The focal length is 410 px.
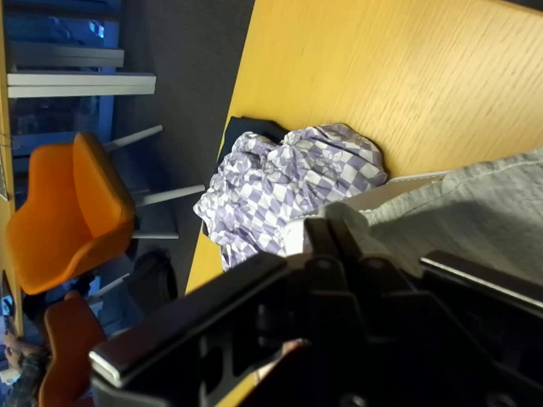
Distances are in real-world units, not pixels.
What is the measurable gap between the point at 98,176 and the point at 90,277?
1.748 meters

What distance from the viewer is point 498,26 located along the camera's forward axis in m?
0.343

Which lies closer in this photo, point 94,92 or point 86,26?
point 94,92

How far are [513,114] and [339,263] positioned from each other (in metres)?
0.294

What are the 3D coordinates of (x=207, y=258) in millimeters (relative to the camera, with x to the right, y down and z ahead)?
(-114, 99, 737)

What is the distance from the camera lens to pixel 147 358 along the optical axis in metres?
0.082

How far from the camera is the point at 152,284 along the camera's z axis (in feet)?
8.185

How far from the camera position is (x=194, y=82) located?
6.258 feet

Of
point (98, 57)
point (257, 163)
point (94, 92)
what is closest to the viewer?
point (257, 163)

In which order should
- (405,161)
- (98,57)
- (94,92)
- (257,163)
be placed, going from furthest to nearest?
(98,57) > (94,92) > (257,163) > (405,161)

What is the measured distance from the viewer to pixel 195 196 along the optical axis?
6.812 feet

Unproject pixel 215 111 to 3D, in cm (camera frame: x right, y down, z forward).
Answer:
(-24.7, -40.7, 182.7)

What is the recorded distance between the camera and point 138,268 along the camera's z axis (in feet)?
8.492

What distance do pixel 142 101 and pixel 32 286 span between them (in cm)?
112.2

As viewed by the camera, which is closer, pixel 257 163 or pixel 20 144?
pixel 257 163

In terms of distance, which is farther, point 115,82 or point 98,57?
point 98,57

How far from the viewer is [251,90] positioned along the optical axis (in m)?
0.565

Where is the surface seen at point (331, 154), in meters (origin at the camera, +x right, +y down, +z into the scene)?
(0.063, -0.051, 0.437)

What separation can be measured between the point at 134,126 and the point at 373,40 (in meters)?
2.236

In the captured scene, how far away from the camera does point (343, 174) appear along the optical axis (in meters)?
0.422

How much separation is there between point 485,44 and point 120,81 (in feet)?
6.516

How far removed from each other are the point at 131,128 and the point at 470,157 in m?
2.382

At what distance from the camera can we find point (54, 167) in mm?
2033
